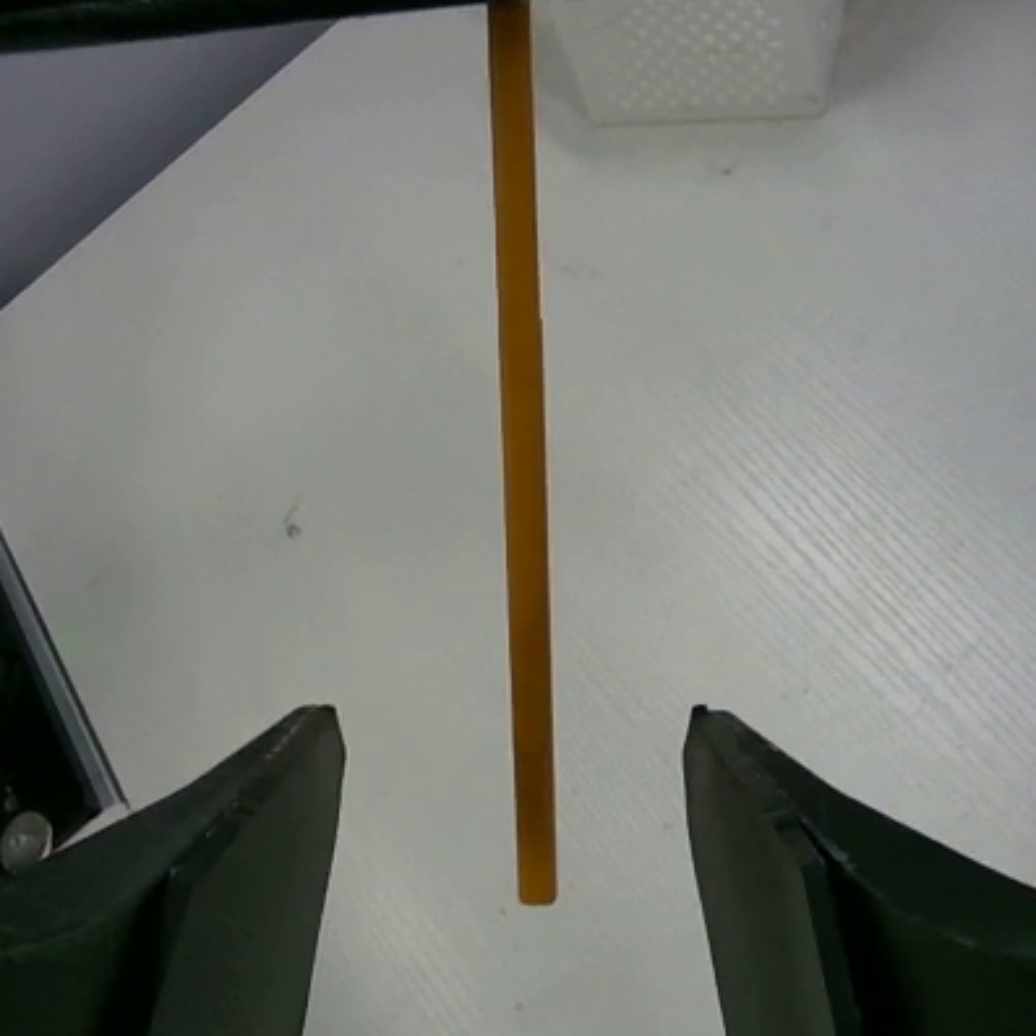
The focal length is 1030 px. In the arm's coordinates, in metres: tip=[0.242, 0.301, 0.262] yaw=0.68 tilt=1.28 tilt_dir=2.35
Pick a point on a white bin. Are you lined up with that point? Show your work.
White bin: at (687, 53)
Going straight down, the gripper lands at: (737, 909)
Gap right in the image ≈ 0.015 m (measured in the arm's xy plane; from this camera angle, the point appears left of the landing spot)
Gap up in the image ≈ 0.372 m
Image right, in the arm's axes = (cos(yaw), sin(yaw)) = (cos(0.68), sin(0.68)) = (0.778, 0.629)
Image up, in the arm's axes = (-sin(yaw), cos(yaw)) = (-0.629, 0.778)
Move = gap right × image right + gap up × image up = 0.015 × (0.778, 0.629) + 0.372 × (-0.629, 0.778) = (-0.222, 0.299) m
Target = tip + move = (0.242, 0.301) + (-0.222, 0.299) = (0.020, 0.600) m
Length of the move = √((-0.222)² + 0.299²) = 0.372 m
Lined up (within 0.02 m)? 0.372 ≥ 0.02, so no
